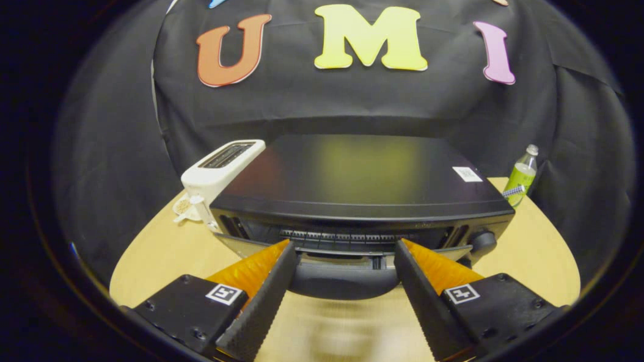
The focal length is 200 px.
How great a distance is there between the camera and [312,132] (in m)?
0.562

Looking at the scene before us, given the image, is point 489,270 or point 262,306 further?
point 489,270

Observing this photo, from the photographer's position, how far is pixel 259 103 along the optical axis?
54.0 cm

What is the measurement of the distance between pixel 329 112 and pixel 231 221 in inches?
17.62

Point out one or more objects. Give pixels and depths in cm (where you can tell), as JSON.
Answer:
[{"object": "wooden table", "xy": [152, 251]}, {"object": "white toaster", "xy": [219, 172], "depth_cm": 30.1}, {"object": "green bottle", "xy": [520, 177]}, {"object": "black toaster oven", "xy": [358, 190], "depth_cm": 18.3}]

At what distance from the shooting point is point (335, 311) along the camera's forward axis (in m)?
0.217

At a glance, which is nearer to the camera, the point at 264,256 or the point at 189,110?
the point at 264,256

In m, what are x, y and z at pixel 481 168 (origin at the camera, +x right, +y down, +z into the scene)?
(0.574, -0.044, 0.541)

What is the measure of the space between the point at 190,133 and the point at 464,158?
0.845 metres

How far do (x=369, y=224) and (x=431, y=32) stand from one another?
0.681m

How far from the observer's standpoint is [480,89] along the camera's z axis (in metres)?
0.406

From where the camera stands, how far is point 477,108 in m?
0.443

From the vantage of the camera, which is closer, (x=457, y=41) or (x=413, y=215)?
(x=413, y=215)

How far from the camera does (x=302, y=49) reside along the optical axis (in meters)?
0.457

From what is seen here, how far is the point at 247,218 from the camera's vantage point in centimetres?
17.2

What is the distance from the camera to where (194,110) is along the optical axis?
1.875 feet

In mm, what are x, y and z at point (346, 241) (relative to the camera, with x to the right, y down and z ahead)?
(36, 112, 301)

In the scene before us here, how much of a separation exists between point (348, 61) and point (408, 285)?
0.594 meters
